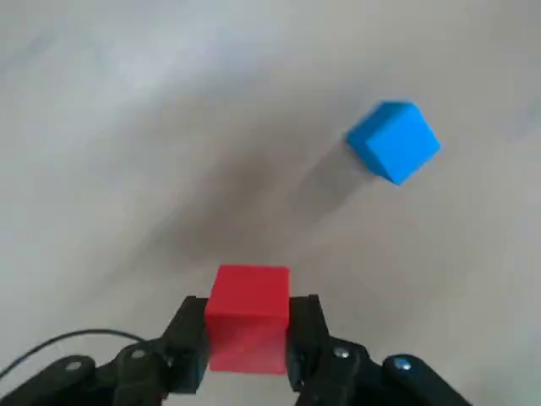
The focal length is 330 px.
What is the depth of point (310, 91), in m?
0.202
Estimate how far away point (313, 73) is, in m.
0.199
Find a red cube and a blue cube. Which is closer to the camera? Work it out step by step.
Red cube: at (248, 327), depth ≈ 12.0 cm
Blue cube: at (394, 141), depth ≈ 18.9 cm
Comparison: 12.0 < 18.9
Answer: red cube
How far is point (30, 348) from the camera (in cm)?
22.3
